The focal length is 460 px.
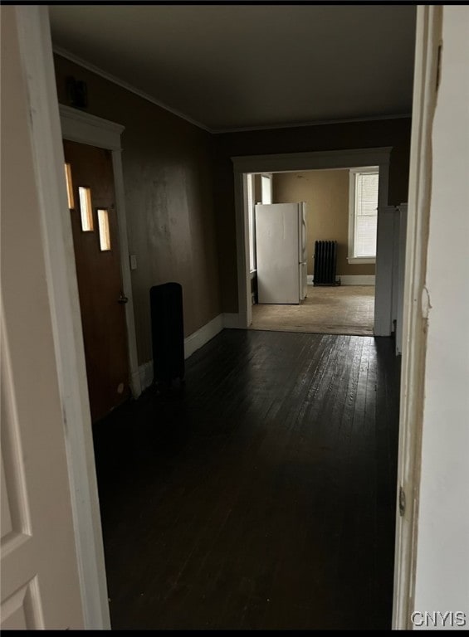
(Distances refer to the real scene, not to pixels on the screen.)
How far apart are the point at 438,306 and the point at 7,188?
82 centimetres

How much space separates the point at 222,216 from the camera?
605 cm

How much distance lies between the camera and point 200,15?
2.54 m

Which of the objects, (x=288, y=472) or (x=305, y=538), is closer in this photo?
(x=305, y=538)

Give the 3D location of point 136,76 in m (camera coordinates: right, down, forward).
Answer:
(-0.77, -1.89, 3.59)

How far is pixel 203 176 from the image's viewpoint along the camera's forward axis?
18.4 ft

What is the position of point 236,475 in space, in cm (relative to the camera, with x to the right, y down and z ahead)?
(1, 94, 274)

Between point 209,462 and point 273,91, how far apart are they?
3.24 meters

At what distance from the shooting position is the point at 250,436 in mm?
3225

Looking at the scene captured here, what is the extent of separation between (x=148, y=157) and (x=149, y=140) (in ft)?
0.54

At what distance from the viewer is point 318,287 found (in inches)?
380

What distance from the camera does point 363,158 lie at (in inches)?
214

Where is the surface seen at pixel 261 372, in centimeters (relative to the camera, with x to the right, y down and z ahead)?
(27, 54, 457)

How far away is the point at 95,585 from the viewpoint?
1.27 meters

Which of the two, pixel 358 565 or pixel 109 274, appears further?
pixel 109 274

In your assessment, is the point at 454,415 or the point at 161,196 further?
the point at 161,196

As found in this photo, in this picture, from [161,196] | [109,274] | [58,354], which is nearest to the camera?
[58,354]

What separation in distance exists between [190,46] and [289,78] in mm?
1073

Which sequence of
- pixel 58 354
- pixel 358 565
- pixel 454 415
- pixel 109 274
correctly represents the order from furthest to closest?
pixel 109 274
pixel 358 565
pixel 58 354
pixel 454 415

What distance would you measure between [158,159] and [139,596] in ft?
12.1

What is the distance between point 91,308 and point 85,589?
2397 mm

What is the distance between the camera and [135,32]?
2.77 m

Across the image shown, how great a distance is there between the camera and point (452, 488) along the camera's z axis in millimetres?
815
